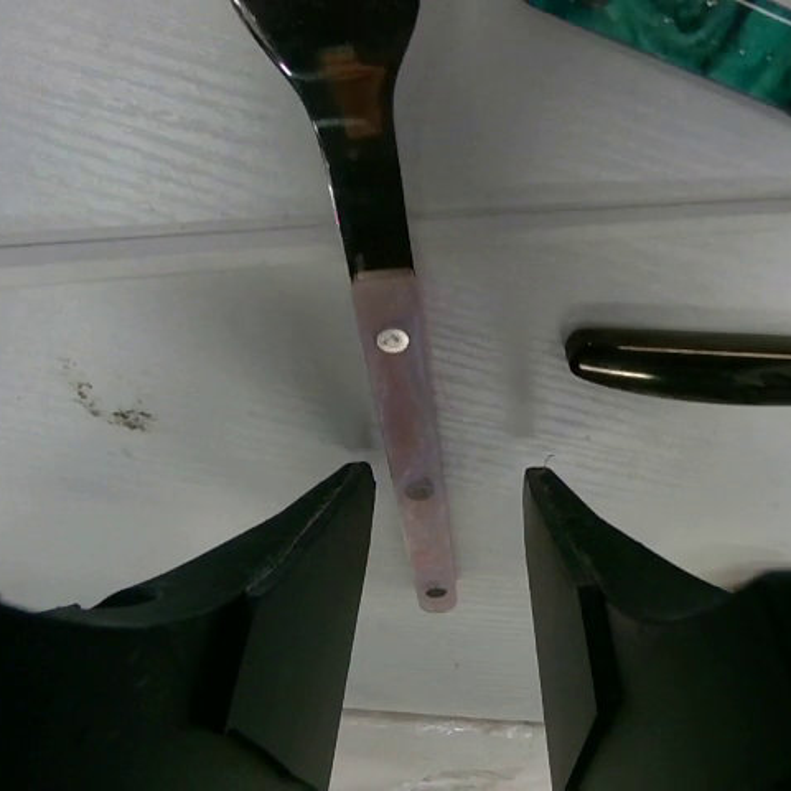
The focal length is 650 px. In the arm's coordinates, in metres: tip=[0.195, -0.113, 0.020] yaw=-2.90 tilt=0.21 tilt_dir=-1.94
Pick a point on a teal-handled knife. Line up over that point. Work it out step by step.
Teal-handled knife: at (757, 48)
Where the gripper would land: (446, 476)
Offset right in the picture ≈ 0.047 m
Offset up in the picture ≈ 0.088 m
Picture right, in the arm's axes = (cos(yaw), sin(yaw)) = (cos(-2.90), sin(-2.90)) = (-0.971, -0.239)
Picture up, in the arm's axes = (-sin(yaw), cos(yaw)) = (0.239, -0.971)
Move = offset right * picture right + offset up * picture up = 0.047 * (-0.971, -0.239) + 0.088 * (0.239, -0.971) = (-0.025, -0.097) m
Target = tip + move = (0.195, -0.113) + (-0.025, -0.097) = (0.170, -0.210) m
Distance to move = sqrt((-0.025)^2 + (-0.097)^2) = 0.100 m
Lined up before the move (within 0.02 m)? 0.100 >= 0.02, so no
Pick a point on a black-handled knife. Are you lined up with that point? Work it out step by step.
Black-handled knife: at (691, 366)
Where the gripper would land: (446, 476)
Offset right in the picture ≈ 0.053 m
Offset up in the picture ≈ 0.027 m
Picture right, in the arm's axes = (cos(yaw), sin(yaw)) = (cos(-2.90), sin(-2.90)) = (-0.971, -0.239)
Picture up, in the arm's axes = (-sin(yaw), cos(yaw)) = (0.239, -0.971)
Move = offset right * picture right + offset up * picture up = 0.053 * (-0.971, -0.239) + 0.027 * (0.239, -0.971) = (-0.045, -0.039) m
Target = tip + move = (0.195, -0.113) + (-0.045, -0.039) = (0.150, -0.152) m
Distance to move = sqrt((-0.045)^2 + (-0.039)^2) = 0.060 m
Lined up (within 0.02 m)? 0.060 >= 0.02, so no
